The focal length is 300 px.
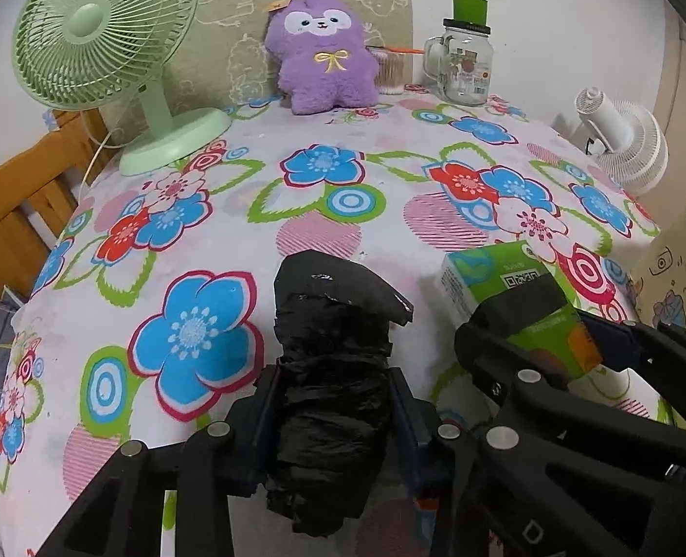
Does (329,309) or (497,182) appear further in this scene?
(497,182)

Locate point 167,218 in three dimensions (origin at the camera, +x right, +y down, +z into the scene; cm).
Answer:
(-15.0, -5.4, 22.3)

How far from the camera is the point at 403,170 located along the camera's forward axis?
0.24m

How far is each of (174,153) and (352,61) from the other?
0.844 feet

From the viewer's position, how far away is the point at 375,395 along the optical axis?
9.9cm

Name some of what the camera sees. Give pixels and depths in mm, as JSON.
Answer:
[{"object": "flowered tabletop", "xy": [328, 229], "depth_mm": 197}]

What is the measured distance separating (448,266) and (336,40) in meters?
0.36

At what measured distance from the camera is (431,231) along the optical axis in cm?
19.2

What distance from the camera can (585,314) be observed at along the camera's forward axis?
0.10 metres

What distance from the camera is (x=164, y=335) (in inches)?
5.86

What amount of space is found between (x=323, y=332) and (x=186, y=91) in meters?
0.51

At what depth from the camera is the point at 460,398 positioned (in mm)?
122

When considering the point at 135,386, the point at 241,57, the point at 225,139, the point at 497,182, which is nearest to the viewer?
the point at 135,386

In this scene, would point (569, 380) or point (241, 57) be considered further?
point (241, 57)

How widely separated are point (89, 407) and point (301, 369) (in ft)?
0.46

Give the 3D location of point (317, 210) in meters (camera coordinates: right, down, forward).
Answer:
(-0.018, -0.049, 0.211)

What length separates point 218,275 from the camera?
177 mm

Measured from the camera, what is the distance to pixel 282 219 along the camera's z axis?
208 mm
